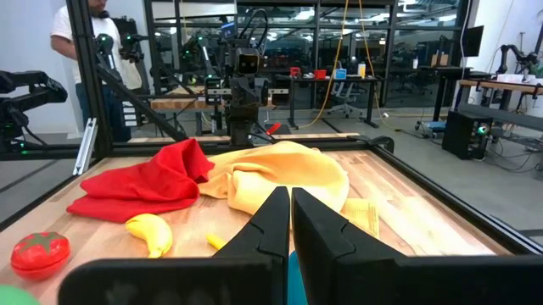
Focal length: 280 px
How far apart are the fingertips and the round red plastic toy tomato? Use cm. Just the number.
35.6
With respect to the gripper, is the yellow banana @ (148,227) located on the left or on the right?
left
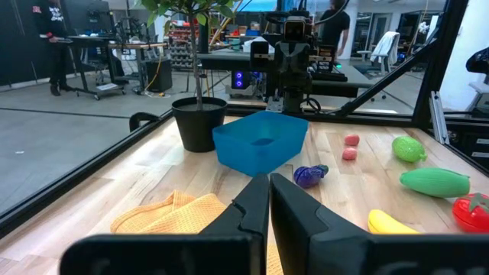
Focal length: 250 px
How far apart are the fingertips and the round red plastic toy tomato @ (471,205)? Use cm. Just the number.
38.7
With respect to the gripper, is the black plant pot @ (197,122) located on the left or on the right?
left
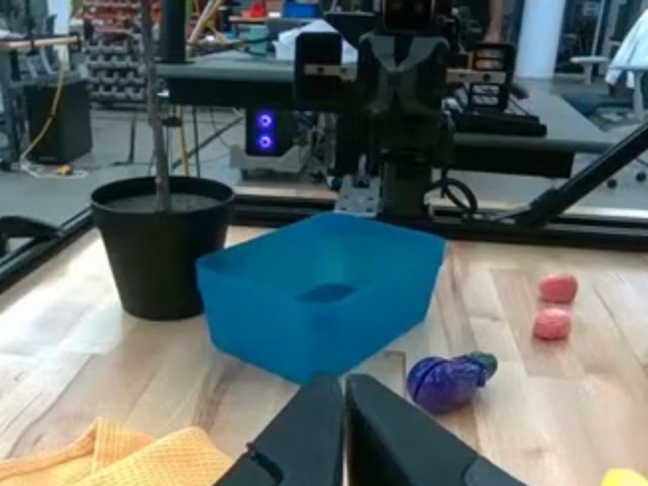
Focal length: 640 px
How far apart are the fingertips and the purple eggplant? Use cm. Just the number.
35.0
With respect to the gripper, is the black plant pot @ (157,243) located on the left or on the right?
left
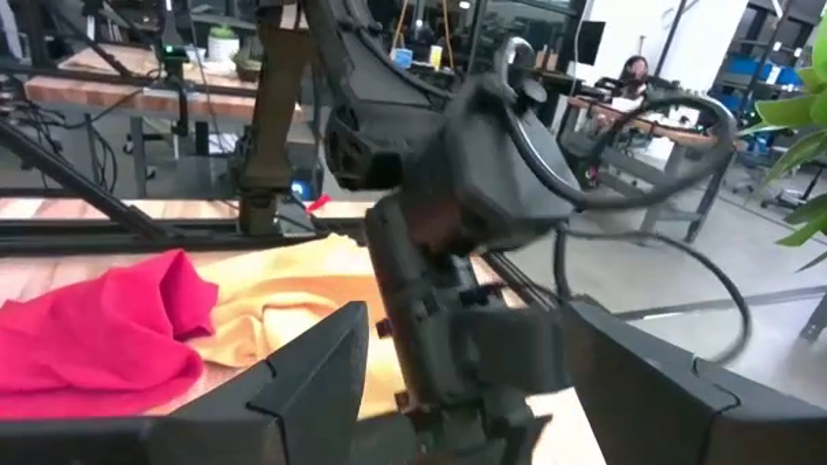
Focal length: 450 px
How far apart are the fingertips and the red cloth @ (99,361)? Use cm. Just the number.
44.9
